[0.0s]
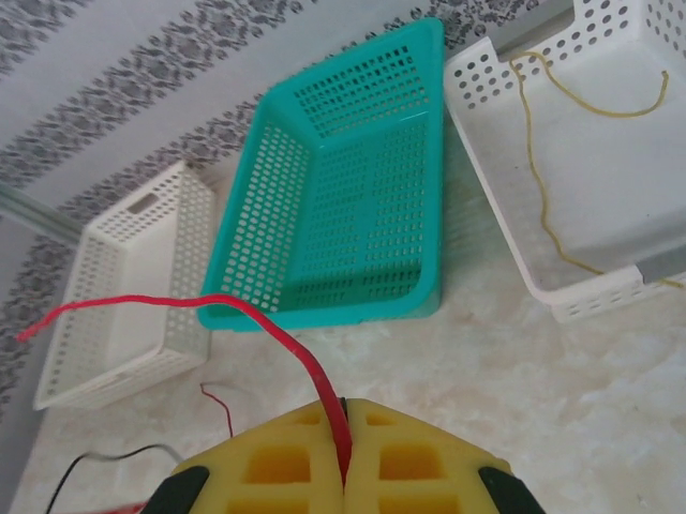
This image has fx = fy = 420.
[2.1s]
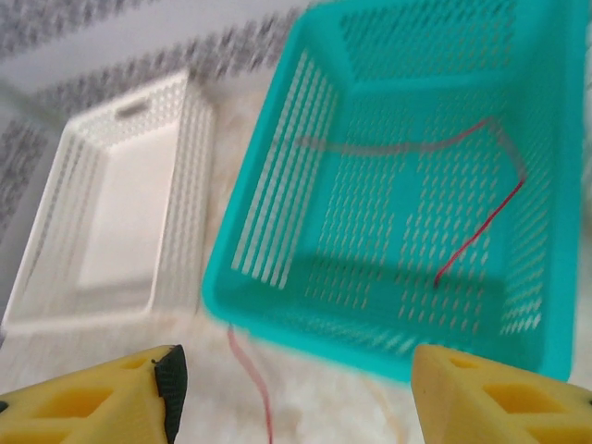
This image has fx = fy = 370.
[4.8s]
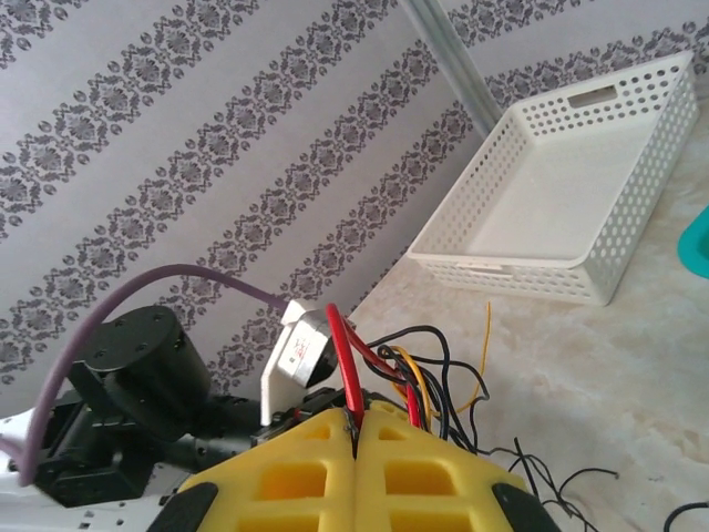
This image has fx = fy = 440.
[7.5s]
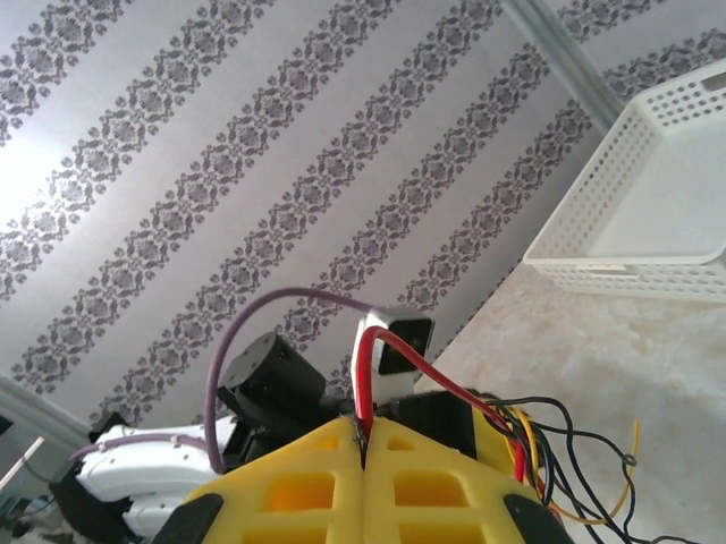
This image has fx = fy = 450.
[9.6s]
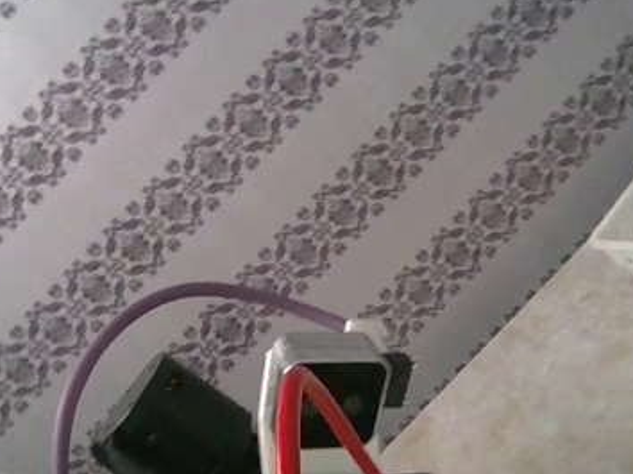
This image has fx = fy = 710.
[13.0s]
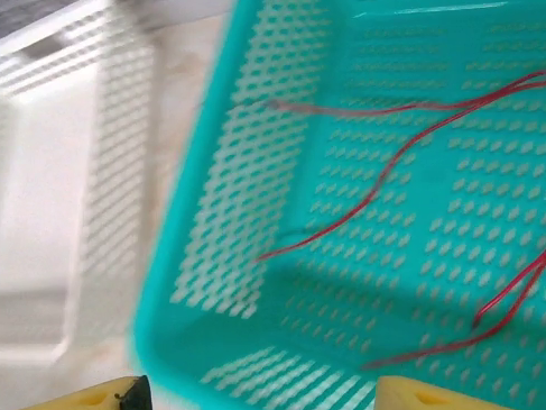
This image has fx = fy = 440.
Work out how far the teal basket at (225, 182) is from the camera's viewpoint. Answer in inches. 11.6
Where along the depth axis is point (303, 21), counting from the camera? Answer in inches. 13.5
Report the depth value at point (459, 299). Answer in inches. 11.0
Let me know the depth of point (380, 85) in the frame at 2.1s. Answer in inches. 17.2
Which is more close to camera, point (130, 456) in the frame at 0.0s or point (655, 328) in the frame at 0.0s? point (655, 328) in the frame at 0.0s
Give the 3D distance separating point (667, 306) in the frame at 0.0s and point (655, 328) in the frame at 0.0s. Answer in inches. 0.8
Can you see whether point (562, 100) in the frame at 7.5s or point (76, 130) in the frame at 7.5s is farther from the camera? point (562, 100) in the frame at 7.5s
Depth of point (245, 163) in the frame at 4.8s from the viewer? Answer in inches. 27.1
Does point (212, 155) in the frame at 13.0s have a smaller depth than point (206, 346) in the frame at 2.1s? yes
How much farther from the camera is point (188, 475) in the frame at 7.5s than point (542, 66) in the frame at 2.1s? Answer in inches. 3.9
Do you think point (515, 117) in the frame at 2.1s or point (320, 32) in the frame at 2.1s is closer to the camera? point (515, 117) in the frame at 2.1s
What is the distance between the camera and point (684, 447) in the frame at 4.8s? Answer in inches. 12.7
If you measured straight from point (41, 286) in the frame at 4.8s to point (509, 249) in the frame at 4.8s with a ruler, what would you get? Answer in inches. 25.6
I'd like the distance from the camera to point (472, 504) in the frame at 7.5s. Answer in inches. 2.4
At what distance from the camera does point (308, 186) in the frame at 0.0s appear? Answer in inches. 23.2
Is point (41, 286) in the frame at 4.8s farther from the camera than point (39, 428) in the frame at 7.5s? no
